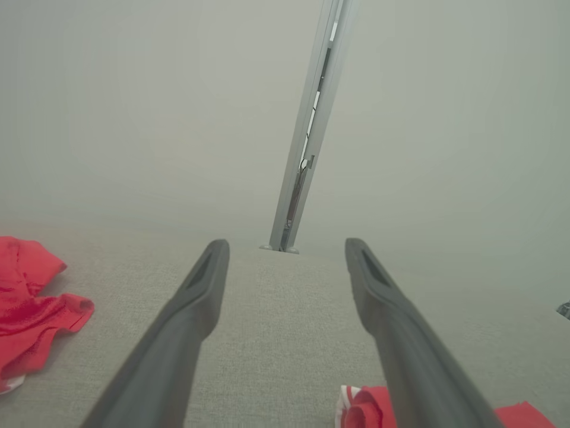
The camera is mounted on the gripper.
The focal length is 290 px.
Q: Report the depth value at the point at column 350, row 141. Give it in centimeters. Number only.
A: 70.3
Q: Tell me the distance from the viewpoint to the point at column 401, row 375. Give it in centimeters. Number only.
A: 6.2
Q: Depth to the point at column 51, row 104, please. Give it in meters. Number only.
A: 0.620
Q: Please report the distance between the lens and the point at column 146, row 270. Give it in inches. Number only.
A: 13.7
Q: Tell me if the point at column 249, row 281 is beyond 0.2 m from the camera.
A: yes
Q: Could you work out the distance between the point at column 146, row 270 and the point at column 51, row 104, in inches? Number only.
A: 20.5
